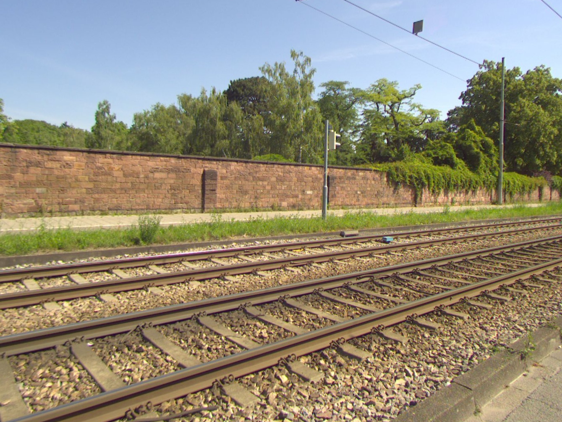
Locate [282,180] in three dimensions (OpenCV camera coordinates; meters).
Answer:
(0.05, -1.28, 18.41)

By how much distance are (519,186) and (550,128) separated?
1197 cm

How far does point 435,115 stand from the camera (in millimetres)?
46510

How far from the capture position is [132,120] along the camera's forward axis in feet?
219

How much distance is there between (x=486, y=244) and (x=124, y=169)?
37.0ft

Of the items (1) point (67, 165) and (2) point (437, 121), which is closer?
(1) point (67, 165)

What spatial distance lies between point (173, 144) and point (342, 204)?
45896 millimetres

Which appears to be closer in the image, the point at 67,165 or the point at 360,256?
the point at 360,256

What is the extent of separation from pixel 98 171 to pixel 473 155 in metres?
27.5

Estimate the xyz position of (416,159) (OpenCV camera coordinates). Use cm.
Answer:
(861, -311, 2635)

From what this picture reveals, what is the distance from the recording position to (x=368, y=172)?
73.4 feet

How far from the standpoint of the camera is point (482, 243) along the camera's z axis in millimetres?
11444

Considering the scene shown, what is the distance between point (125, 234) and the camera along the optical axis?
28.5ft

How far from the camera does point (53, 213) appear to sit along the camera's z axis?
41.1 ft

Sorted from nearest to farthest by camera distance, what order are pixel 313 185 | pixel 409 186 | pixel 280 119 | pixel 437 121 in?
1. pixel 313 185
2. pixel 409 186
3. pixel 280 119
4. pixel 437 121

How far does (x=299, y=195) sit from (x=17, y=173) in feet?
36.3

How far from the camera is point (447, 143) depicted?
30047 millimetres

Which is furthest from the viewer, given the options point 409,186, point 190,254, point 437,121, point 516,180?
point 437,121

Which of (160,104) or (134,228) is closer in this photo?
(134,228)

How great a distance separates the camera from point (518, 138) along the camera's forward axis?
47.8 metres

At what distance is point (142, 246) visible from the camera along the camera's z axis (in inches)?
326

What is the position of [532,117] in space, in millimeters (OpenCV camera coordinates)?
(27623, -9881, 45629)

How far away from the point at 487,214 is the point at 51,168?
684 inches
